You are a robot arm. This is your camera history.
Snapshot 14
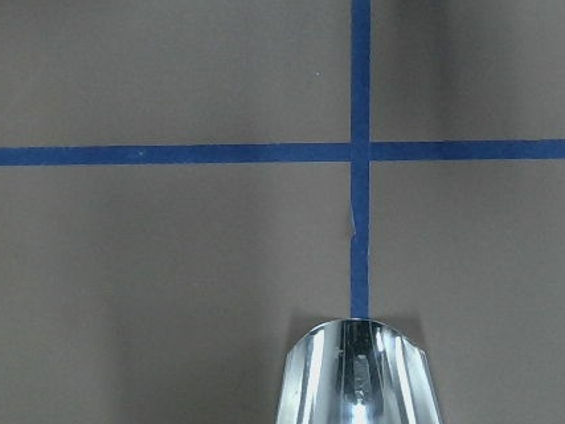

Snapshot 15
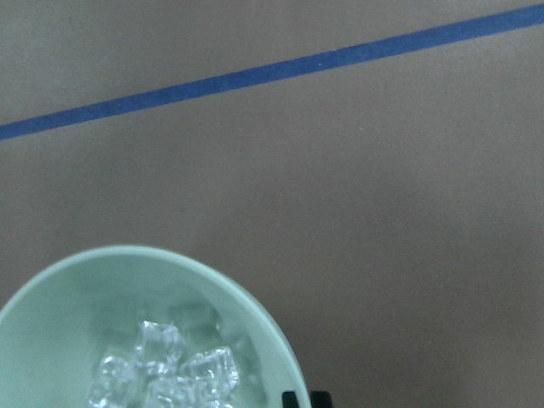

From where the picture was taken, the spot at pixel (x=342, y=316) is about 7.5 inches away.
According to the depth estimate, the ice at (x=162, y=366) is 7.8 inches from the camera.
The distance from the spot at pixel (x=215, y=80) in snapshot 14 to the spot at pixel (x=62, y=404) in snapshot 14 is 7.9 inches.
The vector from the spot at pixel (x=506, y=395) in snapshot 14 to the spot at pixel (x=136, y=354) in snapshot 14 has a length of 8.0 inches.
